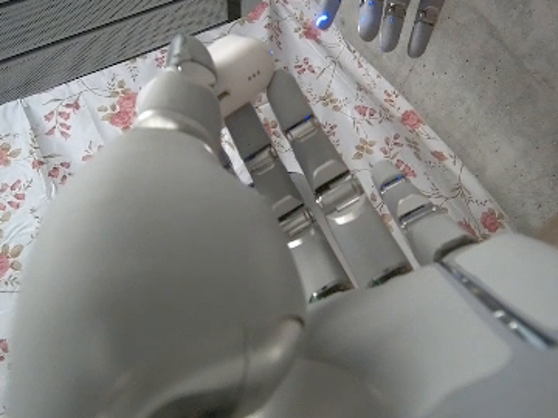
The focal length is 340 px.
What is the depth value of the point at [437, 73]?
37.1 inches
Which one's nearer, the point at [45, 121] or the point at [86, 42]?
The point at [45, 121]
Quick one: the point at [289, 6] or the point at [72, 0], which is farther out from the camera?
The point at [72, 0]
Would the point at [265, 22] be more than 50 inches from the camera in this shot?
Nope
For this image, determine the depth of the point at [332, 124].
35.3 inches
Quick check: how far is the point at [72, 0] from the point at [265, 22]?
35.6 inches
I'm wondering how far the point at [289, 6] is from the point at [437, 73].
18.8 inches
